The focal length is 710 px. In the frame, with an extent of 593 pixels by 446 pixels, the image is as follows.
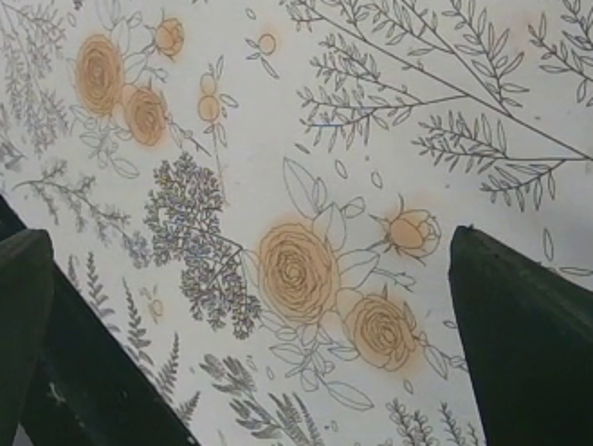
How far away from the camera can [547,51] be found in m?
0.20

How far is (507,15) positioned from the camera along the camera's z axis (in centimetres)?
20.7

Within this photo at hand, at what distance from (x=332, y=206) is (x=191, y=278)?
3.47 inches

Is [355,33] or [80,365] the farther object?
[80,365]

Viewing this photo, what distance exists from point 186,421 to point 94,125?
14.9 centimetres

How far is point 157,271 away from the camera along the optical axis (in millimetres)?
333

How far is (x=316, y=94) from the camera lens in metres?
0.26

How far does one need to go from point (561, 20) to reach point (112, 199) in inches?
8.95

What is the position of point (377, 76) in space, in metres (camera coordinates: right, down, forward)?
(0.027, -0.050, 0.239)

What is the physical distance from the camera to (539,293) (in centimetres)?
10.8

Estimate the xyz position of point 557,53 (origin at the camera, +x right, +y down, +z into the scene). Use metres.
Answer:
(0.074, -0.048, 0.200)

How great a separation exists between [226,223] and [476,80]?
125 millimetres

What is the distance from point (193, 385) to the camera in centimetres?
32.9

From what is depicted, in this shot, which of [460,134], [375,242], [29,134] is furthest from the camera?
[29,134]

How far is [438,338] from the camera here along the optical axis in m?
0.24

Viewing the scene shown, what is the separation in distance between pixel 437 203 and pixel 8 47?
0.922ft

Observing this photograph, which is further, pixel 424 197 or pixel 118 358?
pixel 118 358

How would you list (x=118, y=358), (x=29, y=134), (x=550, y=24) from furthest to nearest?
(x=29, y=134) → (x=118, y=358) → (x=550, y=24)

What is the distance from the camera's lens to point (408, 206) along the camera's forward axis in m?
0.24

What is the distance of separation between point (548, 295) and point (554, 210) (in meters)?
0.11

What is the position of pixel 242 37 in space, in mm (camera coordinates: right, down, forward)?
(-21, -74, 275)

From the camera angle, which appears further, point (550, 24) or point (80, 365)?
point (80, 365)

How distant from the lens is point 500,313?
0.12 metres
